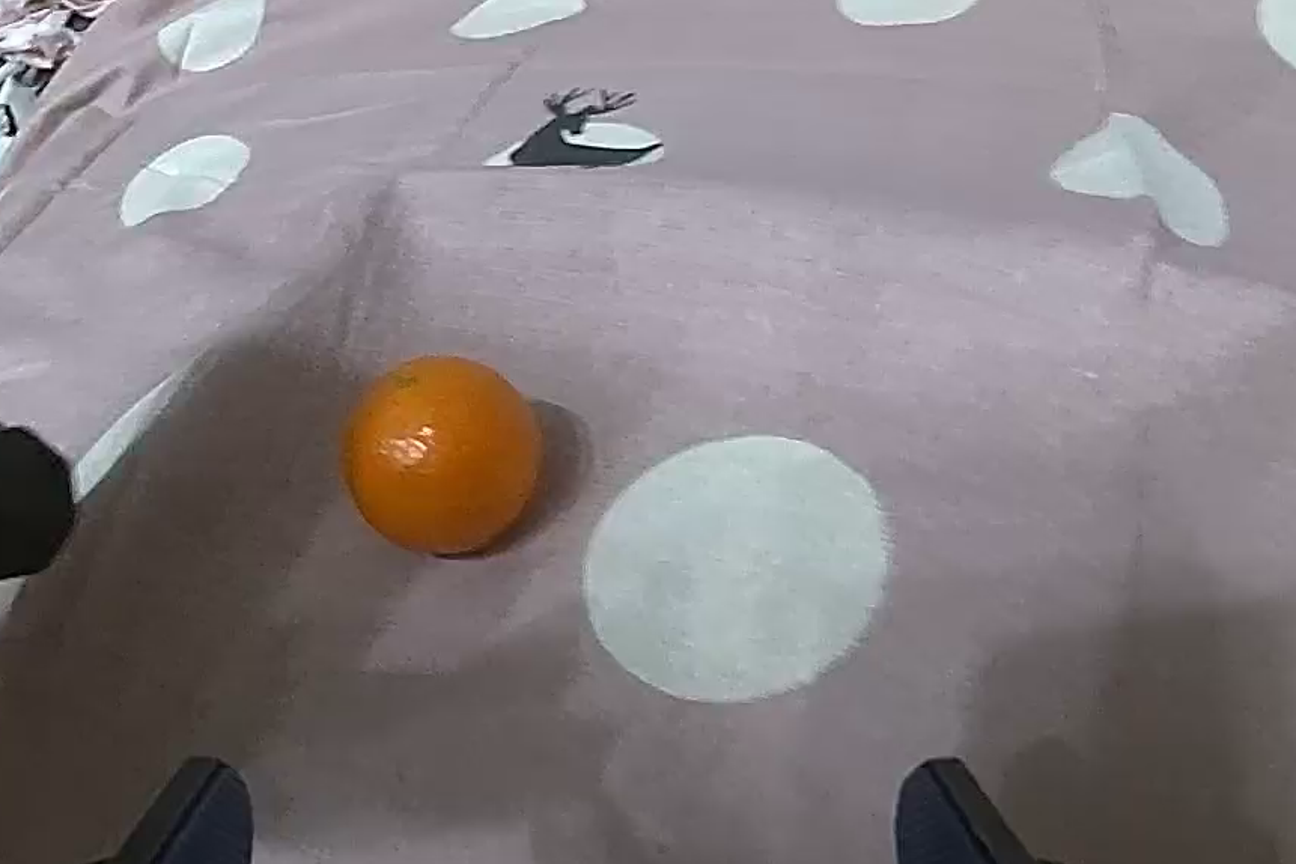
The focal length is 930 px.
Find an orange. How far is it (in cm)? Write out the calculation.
Position in the image: (444, 455)
Edges: (344, 435), (544, 478)
Size in pixels = sqrt((544 - 344)^2 + (478 - 435)^2) = 205 px
Real size ≈ 4.7 cm
Depth = focal length * real size / size in pixels = 930 * 4.7 / 205 = 21.3 cm
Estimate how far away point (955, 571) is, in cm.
18.7
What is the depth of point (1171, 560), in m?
0.160
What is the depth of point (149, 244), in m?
0.355
